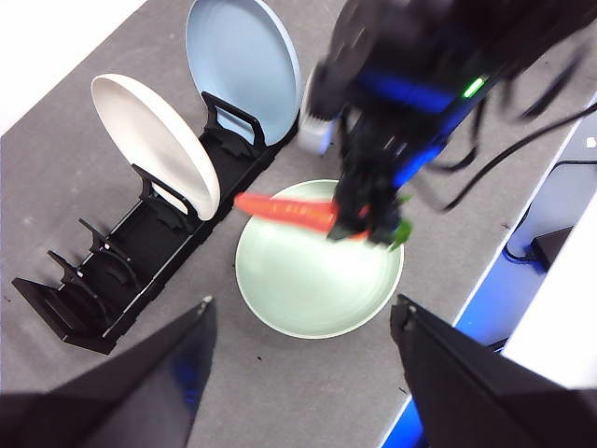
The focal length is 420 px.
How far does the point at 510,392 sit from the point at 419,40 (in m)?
0.180

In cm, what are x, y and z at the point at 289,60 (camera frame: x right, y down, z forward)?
(-1.8, -19.2, 49.5)

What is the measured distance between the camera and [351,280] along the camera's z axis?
49.0cm

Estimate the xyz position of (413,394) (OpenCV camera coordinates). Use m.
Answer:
(0.029, 0.046, 0.115)

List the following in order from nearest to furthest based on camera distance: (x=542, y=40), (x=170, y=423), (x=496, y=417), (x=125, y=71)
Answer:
(x=496, y=417), (x=170, y=423), (x=542, y=40), (x=125, y=71)

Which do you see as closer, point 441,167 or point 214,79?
point 441,167

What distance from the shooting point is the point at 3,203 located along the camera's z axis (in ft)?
2.211

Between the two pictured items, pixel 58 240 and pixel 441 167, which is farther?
pixel 58 240

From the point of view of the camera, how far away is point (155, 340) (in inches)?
3.94

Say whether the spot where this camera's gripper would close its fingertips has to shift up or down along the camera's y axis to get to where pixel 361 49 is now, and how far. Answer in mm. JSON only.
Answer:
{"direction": "up", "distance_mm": 117}

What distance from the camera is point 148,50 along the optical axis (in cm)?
76.5

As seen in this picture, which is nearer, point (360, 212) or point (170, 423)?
point (170, 423)

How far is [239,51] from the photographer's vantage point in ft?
1.822

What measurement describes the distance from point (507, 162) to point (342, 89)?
365 millimetres

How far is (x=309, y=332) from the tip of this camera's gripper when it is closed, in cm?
34.8

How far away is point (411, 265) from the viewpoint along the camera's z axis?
1.609 feet

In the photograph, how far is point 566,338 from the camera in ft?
1.391

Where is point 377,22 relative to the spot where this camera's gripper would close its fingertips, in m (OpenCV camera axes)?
(0.035, -0.125, 0.073)

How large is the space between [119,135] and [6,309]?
11.29 inches

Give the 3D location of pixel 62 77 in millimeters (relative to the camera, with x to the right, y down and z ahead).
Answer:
(-446, -270, 784)

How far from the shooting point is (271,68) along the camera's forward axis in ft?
1.748

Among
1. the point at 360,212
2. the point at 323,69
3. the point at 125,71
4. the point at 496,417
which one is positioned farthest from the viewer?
the point at 125,71

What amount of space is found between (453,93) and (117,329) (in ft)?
1.522

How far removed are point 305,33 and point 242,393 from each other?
21.92 inches

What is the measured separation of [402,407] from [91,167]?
567mm

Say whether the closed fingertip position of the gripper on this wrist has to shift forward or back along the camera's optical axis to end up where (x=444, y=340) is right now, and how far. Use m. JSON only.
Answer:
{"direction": "back", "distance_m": 0.034}

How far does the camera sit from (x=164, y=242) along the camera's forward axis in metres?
0.570
